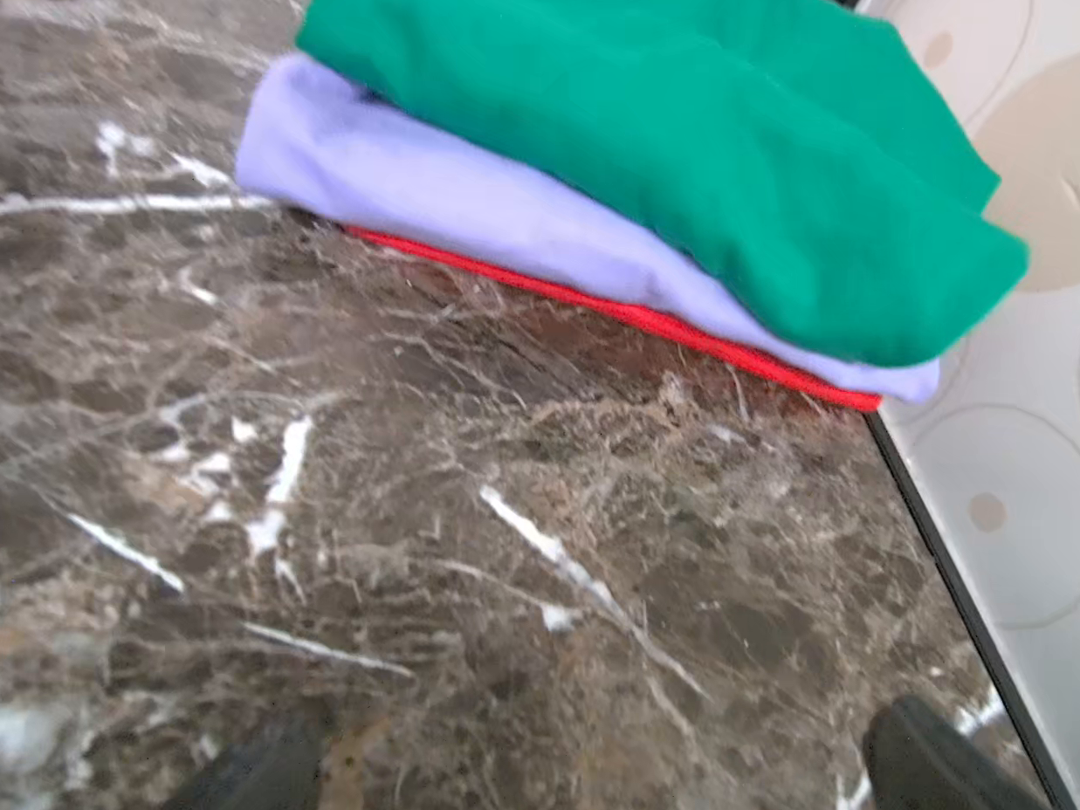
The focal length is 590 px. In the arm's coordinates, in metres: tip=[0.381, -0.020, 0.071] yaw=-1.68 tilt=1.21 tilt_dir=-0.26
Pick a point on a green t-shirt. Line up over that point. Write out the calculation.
Green t-shirt: at (665, 131)
Where the gripper would land: (504, 797)
Offset right in the picture ≈ 0.011 m
Offset up in the picture ≈ 0.150 m
Picture right, in the arm's axes = (cos(yaw), sin(yaw)) = (cos(-1.68), sin(-1.68)) = (-0.109, -0.994)
Picture up, in the arm's axes = (-sin(yaw), cos(yaw)) = (0.994, -0.109)
Move = offset right · picture right + offset up · picture up = 0.011 · (-0.109, -0.994) + 0.150 · (0.994, -0.109) = (0.148, -0.027) m
New position = tip + move = (0.381, -0.020) + (0.148, -0.027) = (0.529, -0.047) m
Length of the move = √(0.148² + (-0.027)²) = 0.150 m
Already lined up (within 0.02 m)? 0.150 ≥ 0.02, so no
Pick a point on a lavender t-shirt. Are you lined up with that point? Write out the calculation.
Lavender t-shirt: at (448, 195)
Where the gripper would land: (504, 797)
Offset right in the picture ≈ -0.046 m
Offset up in the picture ≈ 0.146 m
Picture right, in the arm's axes = (cos(yaw), sin(yaw)) = (cos(-1.68), sin(-1.68)) = (-0.109, -0.994)
Picture up, in the arm's axes = (-sin(yaw), cos(yaw)) = (0.994, -0.109)
Move = offset right · picture right + offset up · picture up = -0.046 · (-0.109, -0.994) + 0.146 · (0.994, -0.109) = (0.150, 0.030) m
New position = tip + move = (0.381, -0.020) + (0.150, 0.030) = (0.531, 0.010) m
Length of the move = √(0.150² + 0.030²) = 0.153 m
Lined up (within 0.02 m)? 0.153 ≥ 0.02, so no
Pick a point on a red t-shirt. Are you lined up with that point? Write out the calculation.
Red t-shirt: at (621, 312)
Where the gripper would land: (504, 797)
Offset right in the picture ≈ 0.027 m
Offset up in the picture ≈ 0.156 m
Picture right, in the arm's axes = (cos(yaw), sin(yaw)) = (cos(-1.68), sin(-1.68)) = (-0.109, -0.994)
Picture up, in the arm's axes = (-sin(yaw), cos(yaw)) = (0.994, -0.109)
Move = offset right · picture right + offset up · picture up = 0.027 · (-0.109, -0.994) + 0.156 · (0.994, -0.109) = (0.152, -0.044) m
New position = tip + move = (0.381, -0.020) + (0.152, -0.044) = (0.533, -0.064) m
Length of the move = √(0.152² + (-0.044)²) = 0.158 m
Lined up (within 0.02 m)? 0.158 ≥ 0.02, so no
